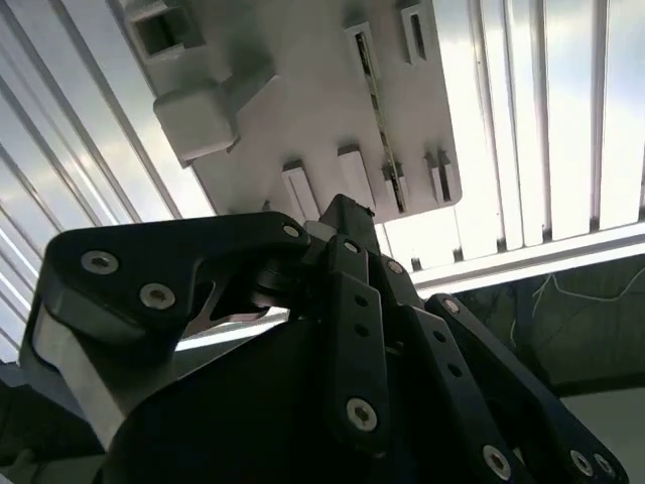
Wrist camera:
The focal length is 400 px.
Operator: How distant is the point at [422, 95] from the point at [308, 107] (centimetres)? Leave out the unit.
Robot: 8.5
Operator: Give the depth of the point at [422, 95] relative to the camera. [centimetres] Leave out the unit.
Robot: 29.5
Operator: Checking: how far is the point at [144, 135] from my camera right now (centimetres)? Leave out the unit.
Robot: 32.8
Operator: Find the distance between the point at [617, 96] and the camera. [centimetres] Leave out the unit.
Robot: 29.4
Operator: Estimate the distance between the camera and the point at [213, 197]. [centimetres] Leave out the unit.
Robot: 34.9
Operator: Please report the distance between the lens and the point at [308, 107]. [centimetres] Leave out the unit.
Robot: 30.3
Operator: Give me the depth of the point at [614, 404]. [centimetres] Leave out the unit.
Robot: 154.4
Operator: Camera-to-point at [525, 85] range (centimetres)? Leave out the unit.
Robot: 29.3
